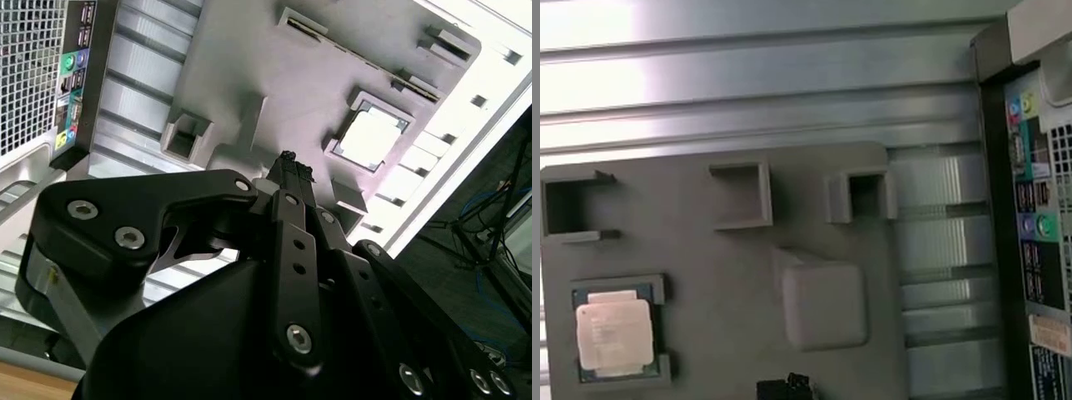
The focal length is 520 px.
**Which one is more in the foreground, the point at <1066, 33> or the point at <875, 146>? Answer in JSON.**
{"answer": "point at <1066, 33>"}

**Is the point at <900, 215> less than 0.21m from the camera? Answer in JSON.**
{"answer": false}

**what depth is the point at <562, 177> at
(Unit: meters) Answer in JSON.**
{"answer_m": 0.268}

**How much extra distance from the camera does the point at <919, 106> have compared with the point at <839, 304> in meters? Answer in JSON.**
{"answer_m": 0.159}

